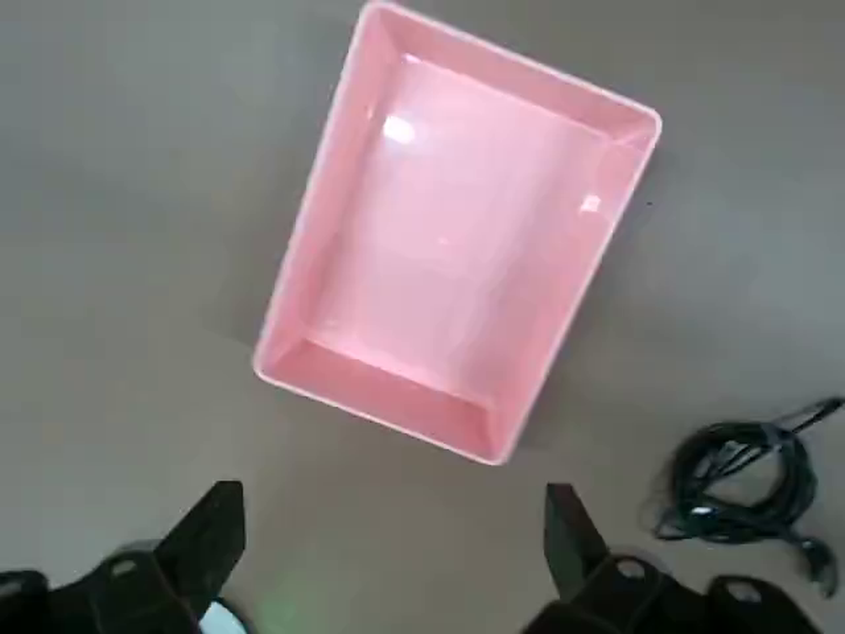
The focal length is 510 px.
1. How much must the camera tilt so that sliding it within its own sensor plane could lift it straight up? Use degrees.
75
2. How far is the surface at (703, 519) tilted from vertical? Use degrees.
87
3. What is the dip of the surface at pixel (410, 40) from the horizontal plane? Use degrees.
85
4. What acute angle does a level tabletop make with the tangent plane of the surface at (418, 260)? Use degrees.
1
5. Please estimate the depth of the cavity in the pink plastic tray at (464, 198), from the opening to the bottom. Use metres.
0.09
